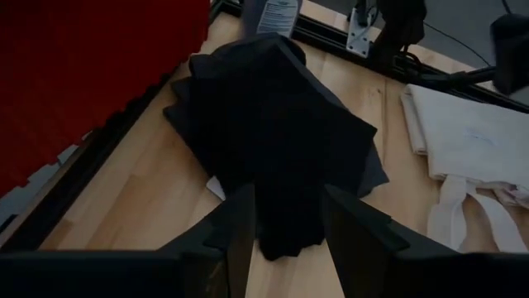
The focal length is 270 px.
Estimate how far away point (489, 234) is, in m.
0.417
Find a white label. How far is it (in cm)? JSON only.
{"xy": [276, 21], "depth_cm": 46.4}
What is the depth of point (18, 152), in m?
0.247
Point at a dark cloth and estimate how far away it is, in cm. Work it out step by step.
Location: (273, 136)
Edges: (217, 177), (327, 99)
Size in pixels = √((327 − 217)² + (177 − 99)²) = 135 px
Physical size ≈ 20.3 cm
Depth = focal length × physical size / size in pixels = 270 × 20.3 / 135 = 40.6 cm
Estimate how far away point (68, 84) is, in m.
0.252
